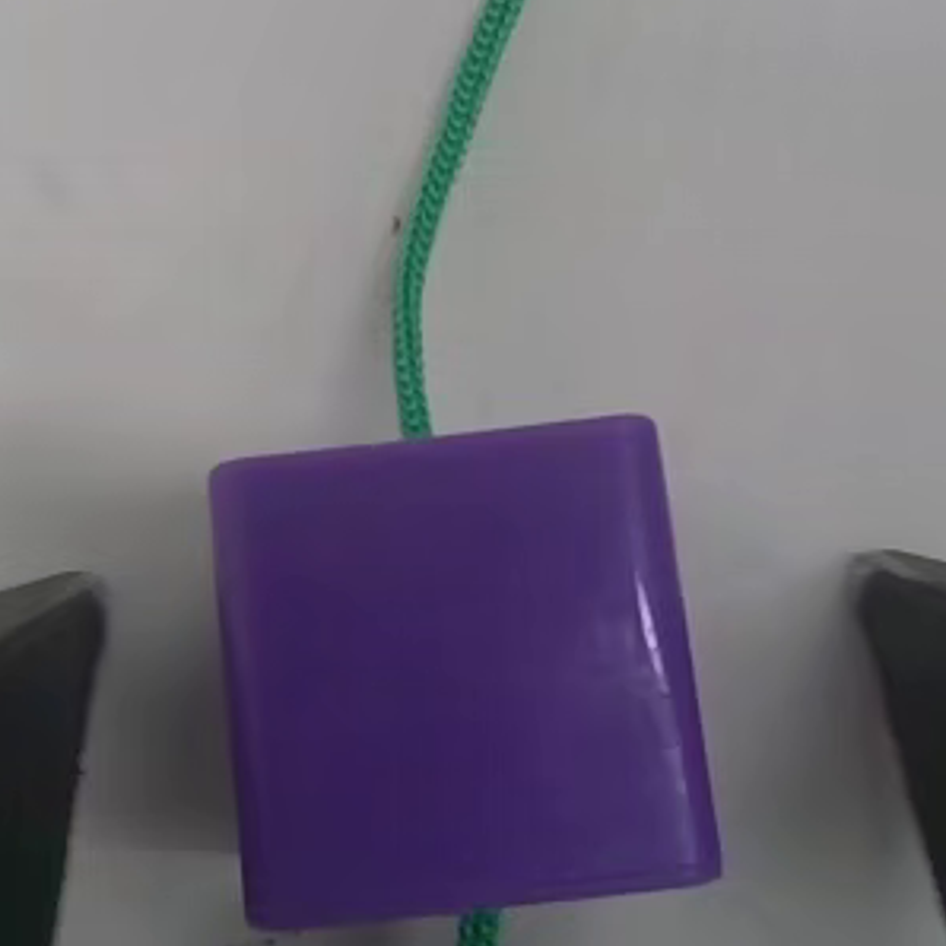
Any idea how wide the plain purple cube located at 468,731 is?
31 millimetres

